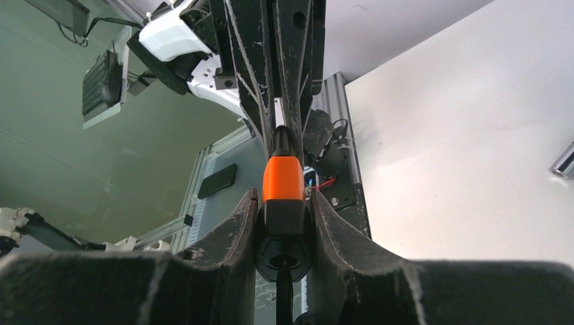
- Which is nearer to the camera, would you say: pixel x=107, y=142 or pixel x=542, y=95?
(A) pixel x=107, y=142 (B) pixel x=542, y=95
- (B)
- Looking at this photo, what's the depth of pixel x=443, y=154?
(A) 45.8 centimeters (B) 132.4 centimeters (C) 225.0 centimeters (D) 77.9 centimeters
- (A)
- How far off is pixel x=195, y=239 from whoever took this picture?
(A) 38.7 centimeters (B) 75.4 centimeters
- (B)
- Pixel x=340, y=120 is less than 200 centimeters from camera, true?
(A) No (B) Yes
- (B)
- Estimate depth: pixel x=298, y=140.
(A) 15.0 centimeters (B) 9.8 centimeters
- (A)
